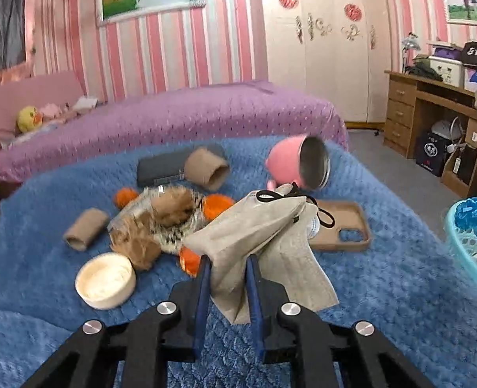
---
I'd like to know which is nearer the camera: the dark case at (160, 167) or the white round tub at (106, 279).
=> That's the white round tub.
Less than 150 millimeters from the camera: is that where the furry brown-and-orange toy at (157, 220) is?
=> No.
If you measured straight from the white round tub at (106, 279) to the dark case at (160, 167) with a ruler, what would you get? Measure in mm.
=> About 235 millimeters apart.
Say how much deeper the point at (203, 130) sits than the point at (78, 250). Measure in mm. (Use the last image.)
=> It's 752 millimeters farther away.
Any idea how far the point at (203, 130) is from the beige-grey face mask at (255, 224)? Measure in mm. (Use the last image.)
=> Roughly 928 millimeters in a straight line.
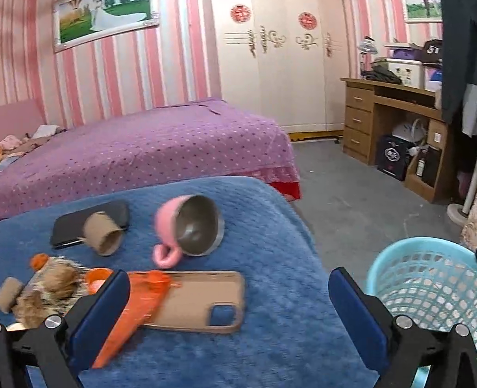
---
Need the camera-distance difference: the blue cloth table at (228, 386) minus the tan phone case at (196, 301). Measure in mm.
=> Approximately -84 millimeters.
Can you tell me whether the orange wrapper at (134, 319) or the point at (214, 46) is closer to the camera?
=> The closer one is the orange wrapper at (134, 319).
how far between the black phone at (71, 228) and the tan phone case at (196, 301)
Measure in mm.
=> Straight line: 273 millimeters.
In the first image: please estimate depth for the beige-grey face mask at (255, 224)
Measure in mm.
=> It's about 126 millimeters away.
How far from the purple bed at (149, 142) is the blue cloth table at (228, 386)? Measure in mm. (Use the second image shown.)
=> Just about 991 millimeters.
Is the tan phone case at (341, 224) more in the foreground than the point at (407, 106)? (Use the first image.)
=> Yes.
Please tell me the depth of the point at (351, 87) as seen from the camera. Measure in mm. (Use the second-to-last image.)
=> Depth: 2307 millimeters.
